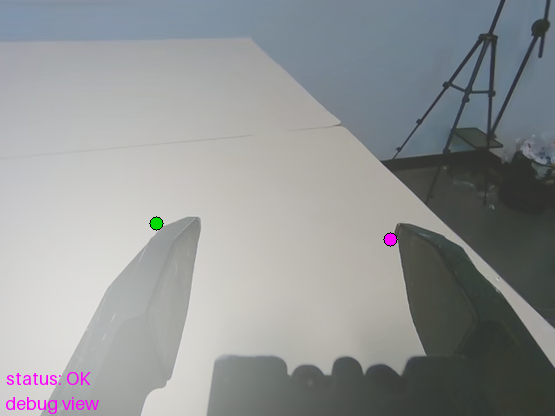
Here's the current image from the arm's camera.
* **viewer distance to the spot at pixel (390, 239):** 25.7 centimeters
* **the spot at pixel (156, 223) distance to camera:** 27.9 centimeters
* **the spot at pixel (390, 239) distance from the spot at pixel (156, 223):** 18.6 centimeters
